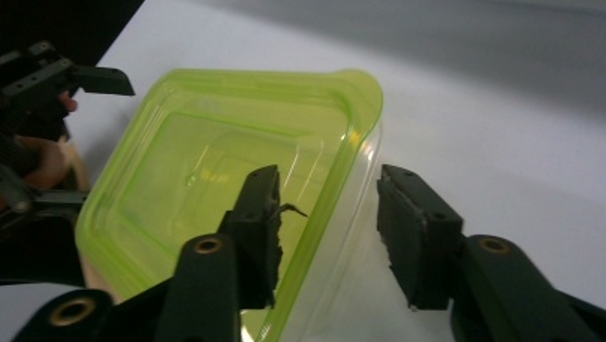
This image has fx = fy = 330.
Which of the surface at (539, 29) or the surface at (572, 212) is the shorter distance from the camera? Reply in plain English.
Closer: the surface at (572, 212)
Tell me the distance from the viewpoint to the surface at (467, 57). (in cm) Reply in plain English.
Approximately 15.0cm.
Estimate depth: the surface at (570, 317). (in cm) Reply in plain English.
It's roughly 5.0cm from the lens.
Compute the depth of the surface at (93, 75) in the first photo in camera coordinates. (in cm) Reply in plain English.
Looks like 24.6cm.
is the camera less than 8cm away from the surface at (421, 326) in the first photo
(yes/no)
no
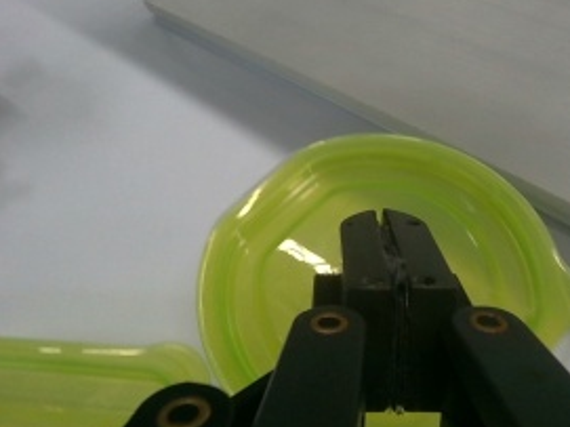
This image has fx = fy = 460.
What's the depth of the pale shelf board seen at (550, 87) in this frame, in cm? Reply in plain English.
Close to 20.9cm.
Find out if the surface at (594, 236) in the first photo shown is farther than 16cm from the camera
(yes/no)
no
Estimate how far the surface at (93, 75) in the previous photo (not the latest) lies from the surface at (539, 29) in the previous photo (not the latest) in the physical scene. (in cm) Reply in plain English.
28.2cm or so.
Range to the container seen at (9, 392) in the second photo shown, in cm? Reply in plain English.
Approximately 21.6cm.
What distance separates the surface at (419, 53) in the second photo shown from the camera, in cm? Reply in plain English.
Depth: 24.4cm.
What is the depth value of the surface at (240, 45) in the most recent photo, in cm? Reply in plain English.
It's 28.6cm away.
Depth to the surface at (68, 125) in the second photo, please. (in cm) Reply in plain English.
The surface at (68, 125) in the second photo sits about 31.0cm away.
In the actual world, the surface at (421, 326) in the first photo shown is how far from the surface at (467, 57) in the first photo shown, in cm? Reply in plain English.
Close to 11.8cm.
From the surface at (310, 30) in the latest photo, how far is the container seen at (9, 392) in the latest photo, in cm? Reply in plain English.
Somewhere around 24.2cm.
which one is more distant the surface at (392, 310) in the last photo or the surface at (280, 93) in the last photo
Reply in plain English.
The surface at (280, 93) in the last photo is further away.
